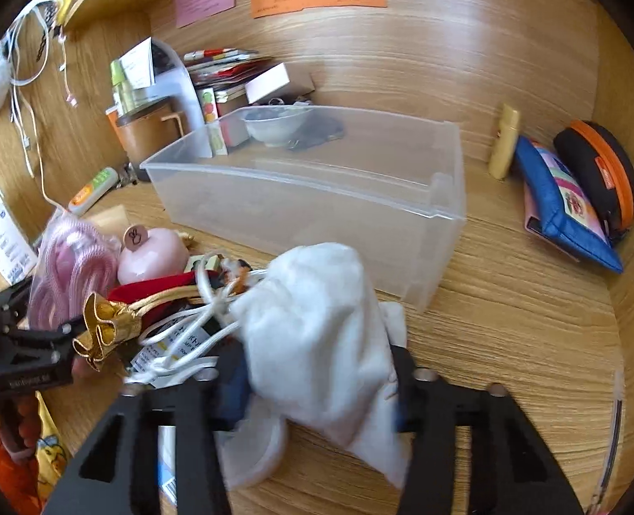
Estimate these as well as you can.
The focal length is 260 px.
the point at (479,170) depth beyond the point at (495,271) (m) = 0.117
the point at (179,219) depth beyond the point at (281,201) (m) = 0.086
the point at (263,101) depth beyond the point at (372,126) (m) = 0.076
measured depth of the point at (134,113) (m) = 0.240
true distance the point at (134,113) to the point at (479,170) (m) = 0.475
